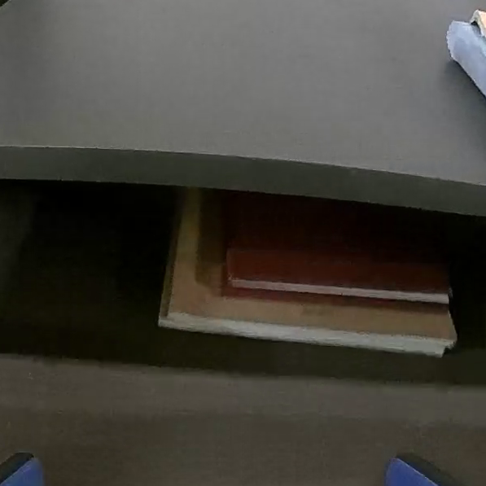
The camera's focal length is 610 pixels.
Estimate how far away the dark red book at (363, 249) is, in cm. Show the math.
True size ~ 15.3 cm
Endpoints: (225, 241), (440, 255)
Size in the image = sqrt((440 - 225)**2 + (255 - 241)**2) = 215 px
Depth = focal length * true size / size in the image = 610 * 15.3 / 215 = 43.4 cm
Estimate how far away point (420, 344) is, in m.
0.374
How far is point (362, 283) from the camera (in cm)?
38.3
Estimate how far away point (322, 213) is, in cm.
42.7
